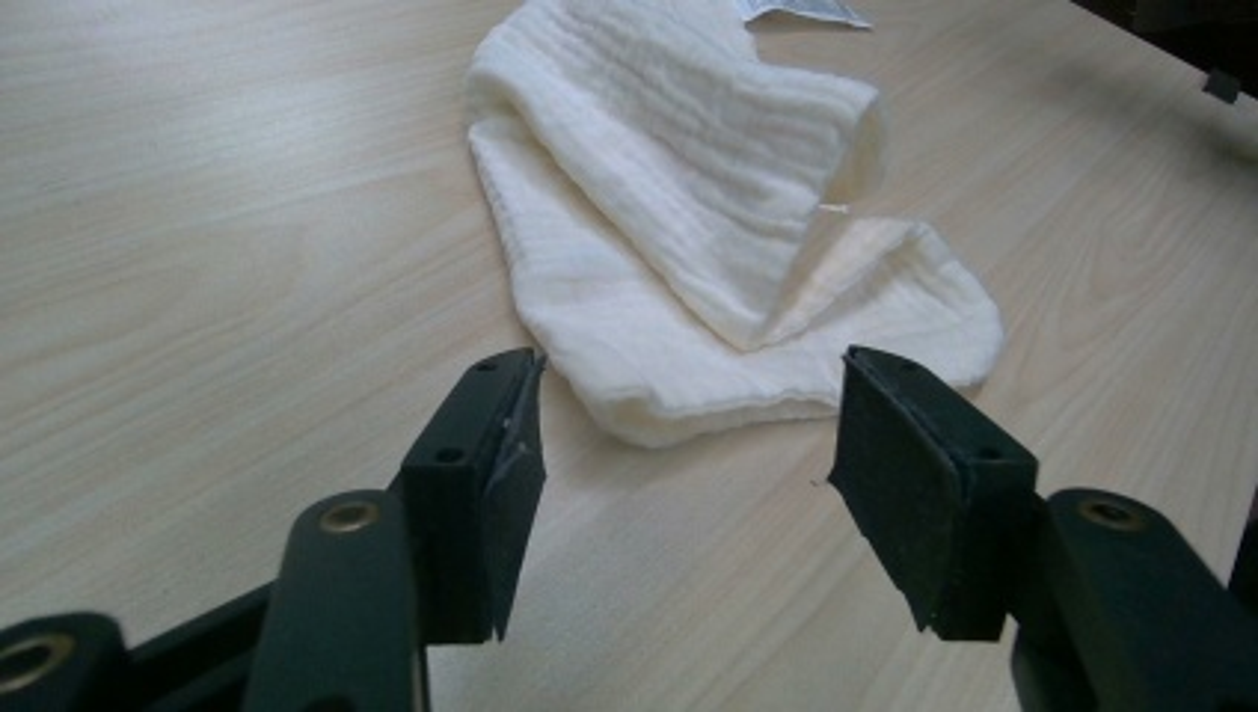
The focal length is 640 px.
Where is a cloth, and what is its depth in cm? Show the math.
Position in the image: (669, 155)
Edges: (506, 247), (879, 162)
Size in pixels = sqrt((879 - 506)^2 + (247 - 162)^2) = 383 px
Actual size ≈ 11.6 cm
Depth = focal length * actual size / size in pixels = 640 * 11.6 / 383 = 19.4 cm
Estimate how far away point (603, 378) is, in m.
0.17
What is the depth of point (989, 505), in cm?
6.9
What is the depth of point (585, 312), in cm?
19.0
